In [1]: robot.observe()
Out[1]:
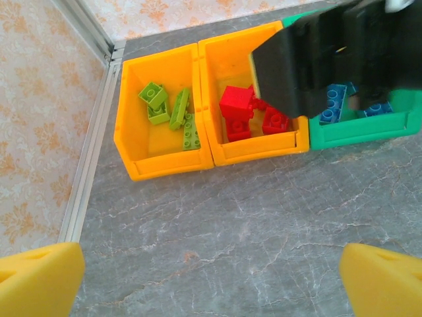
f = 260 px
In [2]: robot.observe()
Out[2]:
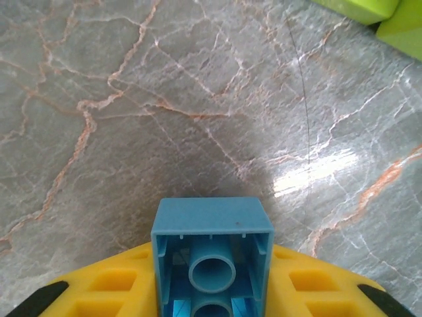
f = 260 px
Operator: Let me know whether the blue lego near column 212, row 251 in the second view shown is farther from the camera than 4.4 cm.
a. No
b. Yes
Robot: b. Yes
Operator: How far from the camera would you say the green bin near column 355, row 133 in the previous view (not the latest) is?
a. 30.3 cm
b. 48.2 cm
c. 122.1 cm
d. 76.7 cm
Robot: a. 30.3 cm
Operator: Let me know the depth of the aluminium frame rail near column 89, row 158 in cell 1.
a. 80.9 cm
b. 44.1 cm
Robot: b. 44.1 cm
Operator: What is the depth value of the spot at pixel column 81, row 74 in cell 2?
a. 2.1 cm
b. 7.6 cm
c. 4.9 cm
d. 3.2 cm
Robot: b. 7.6 cm
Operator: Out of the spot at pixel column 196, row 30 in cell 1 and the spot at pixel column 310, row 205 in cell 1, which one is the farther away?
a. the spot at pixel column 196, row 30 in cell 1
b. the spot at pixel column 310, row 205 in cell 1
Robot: a. the spot at pixel column 196, row 30 in cell 1
